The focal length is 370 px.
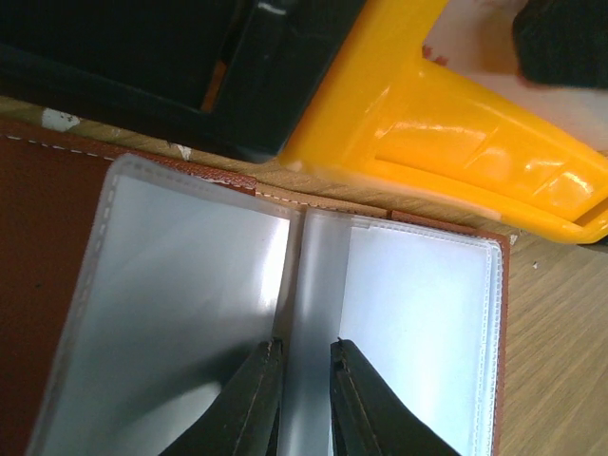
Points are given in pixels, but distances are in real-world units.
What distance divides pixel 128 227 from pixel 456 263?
0.356ft

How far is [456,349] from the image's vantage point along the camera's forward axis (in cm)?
13.4

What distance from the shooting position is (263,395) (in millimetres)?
71

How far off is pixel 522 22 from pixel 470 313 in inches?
4.08

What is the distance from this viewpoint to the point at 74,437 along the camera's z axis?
76 mm

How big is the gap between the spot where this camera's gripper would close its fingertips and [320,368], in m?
0.005

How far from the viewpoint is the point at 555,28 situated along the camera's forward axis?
6.1 centimetres

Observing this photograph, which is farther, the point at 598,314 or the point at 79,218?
the point at 598,314

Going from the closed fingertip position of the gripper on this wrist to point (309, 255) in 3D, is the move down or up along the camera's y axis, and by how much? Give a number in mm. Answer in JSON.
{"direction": "up", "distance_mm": 28}

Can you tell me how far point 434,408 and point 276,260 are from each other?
3.17 inches

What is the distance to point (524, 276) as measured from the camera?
0.161 meters

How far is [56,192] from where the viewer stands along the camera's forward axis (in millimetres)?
77

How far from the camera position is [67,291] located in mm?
77

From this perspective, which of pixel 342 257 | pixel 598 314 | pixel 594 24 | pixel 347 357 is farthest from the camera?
pixel 598 314

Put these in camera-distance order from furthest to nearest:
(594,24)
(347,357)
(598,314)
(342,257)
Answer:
(598,314) > (342,257) > (347,357) > (594,24)

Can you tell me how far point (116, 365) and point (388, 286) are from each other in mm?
77

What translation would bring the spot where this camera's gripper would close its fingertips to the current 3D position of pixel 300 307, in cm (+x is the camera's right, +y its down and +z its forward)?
(-0.1, -1.4, 0.3)

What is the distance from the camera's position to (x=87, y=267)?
0.078m

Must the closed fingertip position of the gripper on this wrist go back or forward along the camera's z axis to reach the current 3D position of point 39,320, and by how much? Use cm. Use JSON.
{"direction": "back", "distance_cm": 2.1}

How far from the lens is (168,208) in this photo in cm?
8.6

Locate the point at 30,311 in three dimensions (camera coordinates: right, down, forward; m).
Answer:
(-0.054, 0.016, 0.074)

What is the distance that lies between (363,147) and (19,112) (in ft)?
0.225

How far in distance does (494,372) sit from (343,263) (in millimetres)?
88

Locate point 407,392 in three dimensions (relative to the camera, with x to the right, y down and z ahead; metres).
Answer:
(0.034, 0.052, 0.120)

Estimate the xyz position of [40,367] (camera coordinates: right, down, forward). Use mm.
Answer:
(-53, 27, 74)

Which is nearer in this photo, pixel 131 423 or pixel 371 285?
pixel 131 423
